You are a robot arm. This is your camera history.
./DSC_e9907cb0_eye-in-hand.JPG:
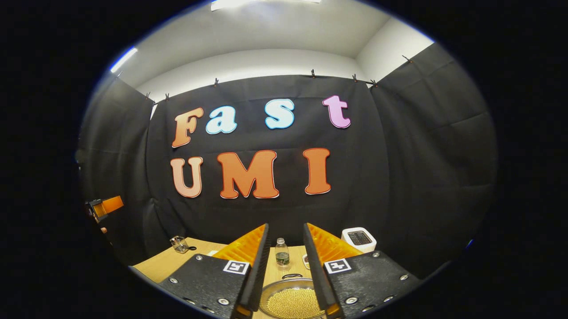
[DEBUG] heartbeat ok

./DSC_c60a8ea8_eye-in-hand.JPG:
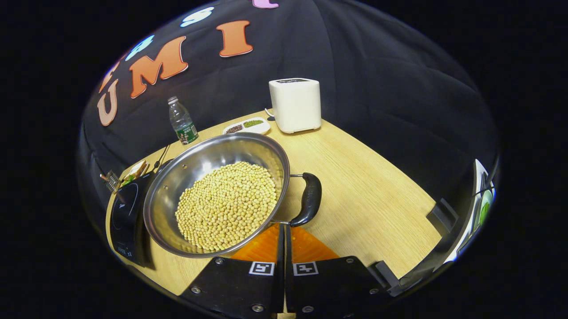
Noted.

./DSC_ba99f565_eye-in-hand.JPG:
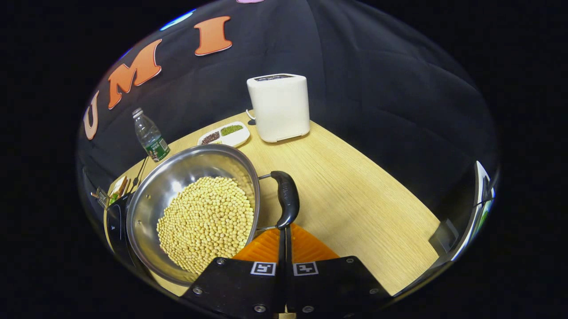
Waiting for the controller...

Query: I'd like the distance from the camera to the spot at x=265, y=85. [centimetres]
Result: About 22.4 centimeters.
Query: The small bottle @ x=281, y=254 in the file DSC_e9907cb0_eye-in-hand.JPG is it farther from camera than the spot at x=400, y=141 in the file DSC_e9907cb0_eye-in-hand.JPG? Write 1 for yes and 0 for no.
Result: 0
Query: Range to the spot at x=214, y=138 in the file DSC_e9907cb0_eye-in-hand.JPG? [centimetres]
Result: About 83.0 centimeters.
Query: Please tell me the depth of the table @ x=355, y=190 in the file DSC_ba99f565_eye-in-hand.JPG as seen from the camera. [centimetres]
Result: About 20.4 centimeters.
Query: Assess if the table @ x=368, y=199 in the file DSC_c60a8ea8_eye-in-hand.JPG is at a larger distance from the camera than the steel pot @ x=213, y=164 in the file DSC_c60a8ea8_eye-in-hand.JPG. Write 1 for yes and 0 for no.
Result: 0
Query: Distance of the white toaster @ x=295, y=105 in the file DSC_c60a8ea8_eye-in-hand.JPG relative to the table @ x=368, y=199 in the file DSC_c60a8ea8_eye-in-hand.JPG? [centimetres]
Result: About 28.7 centimeters.
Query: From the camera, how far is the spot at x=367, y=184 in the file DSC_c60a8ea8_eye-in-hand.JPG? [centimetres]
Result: About 22.1 centimeters.
